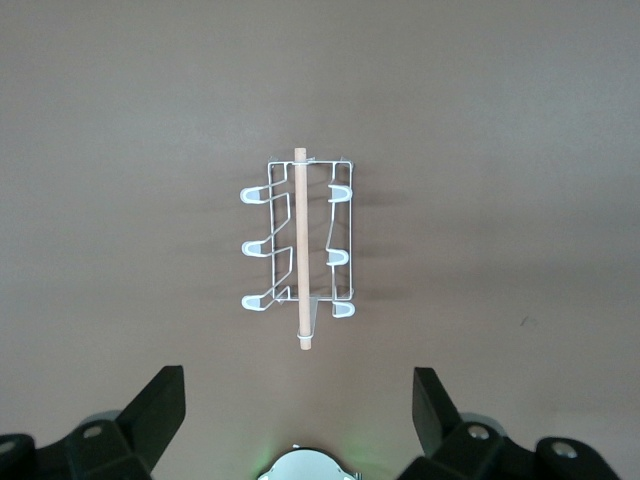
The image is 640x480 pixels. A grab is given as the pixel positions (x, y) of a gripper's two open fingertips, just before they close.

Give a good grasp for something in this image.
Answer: [[339, 174], [342, 207]]

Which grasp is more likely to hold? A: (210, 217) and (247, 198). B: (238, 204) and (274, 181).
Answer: B

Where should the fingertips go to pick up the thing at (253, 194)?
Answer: [[255, 179], [258, 209]]

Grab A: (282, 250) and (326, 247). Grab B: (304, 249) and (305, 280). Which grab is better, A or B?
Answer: A

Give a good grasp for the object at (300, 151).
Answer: [[291, 249], [317, 248]]

